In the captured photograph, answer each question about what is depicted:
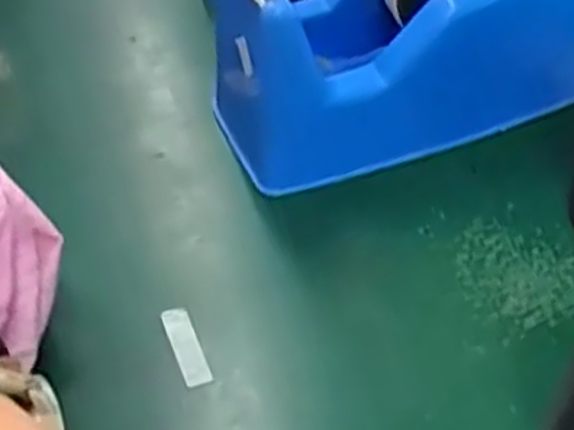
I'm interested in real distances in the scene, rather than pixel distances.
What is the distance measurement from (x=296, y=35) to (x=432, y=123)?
90 mm

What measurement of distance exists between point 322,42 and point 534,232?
138mm

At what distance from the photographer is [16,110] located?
0.436 m

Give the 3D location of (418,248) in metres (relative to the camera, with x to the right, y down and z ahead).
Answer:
(0.058, 0.015, 0.384)

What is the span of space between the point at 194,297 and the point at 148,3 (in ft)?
0.687

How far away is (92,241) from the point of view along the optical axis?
1.275 ft

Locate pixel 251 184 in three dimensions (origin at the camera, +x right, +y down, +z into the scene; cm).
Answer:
(-1.6, -1.4, 40.9)

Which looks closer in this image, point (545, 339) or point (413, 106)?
point (545, 339)

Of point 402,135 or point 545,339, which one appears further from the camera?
point 402,135

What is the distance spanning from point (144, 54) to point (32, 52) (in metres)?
0.053

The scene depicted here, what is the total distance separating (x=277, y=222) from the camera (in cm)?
40.2

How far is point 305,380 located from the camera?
14.04 inches

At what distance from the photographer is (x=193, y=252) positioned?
39.0 cm

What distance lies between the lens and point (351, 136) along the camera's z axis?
395 millimetres

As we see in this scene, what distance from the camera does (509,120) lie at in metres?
0.428

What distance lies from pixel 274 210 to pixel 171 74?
108mm

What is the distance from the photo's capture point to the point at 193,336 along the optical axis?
35.5 centimetres

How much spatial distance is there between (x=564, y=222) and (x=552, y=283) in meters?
0.034

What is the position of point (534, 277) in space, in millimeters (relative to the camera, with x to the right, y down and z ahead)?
(107, 27, 371)

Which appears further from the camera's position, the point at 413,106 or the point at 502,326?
the point at 413,106

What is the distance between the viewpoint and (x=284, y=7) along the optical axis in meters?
0.343
